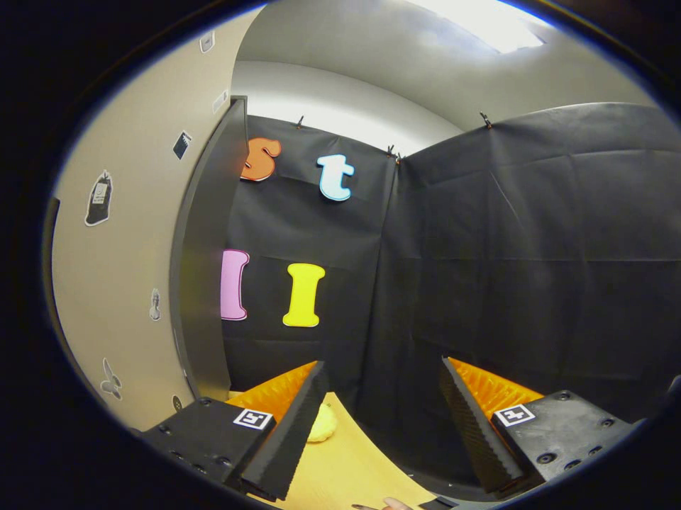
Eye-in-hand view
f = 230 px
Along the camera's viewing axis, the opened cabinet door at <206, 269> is 44.8 cm out.
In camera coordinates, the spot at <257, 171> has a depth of 84.6 cm.
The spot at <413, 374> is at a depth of 77.8 cm.
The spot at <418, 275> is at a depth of 86.2 cm.
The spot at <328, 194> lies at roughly 98.3 cm from the camera.
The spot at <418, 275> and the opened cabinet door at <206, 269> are 74.3 cm apart.
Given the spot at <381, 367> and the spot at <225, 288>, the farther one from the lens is the spot at <381, 367>.
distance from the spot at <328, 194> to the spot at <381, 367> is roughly 97.4 cm
